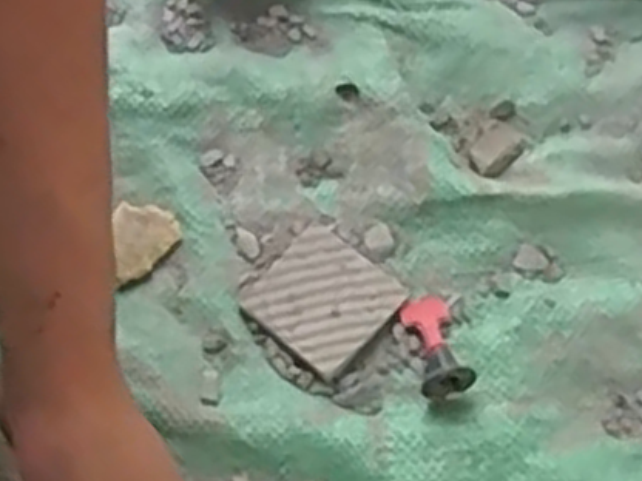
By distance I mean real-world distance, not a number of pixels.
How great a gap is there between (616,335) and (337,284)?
160mm

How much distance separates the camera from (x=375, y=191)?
0.682 metres

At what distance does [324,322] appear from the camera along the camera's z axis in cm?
64.1

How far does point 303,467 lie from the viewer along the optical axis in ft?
1.994

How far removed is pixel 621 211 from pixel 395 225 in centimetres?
13.1

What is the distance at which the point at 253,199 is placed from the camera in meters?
0.683

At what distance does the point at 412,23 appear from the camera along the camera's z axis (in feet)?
2.375

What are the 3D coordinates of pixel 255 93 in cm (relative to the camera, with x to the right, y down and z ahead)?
(-4.0, -8.9, 70.5)

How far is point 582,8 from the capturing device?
29.10 inches

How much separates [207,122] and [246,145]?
2.7 cm

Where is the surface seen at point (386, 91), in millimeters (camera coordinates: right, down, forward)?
(40, -89, 705)

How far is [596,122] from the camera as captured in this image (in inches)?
27.65

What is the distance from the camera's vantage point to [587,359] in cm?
63.9

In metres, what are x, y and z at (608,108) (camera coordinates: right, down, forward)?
(0.174, -0.078, 0.703)

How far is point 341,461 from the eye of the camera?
0.609m

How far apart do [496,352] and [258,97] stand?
0.697ft
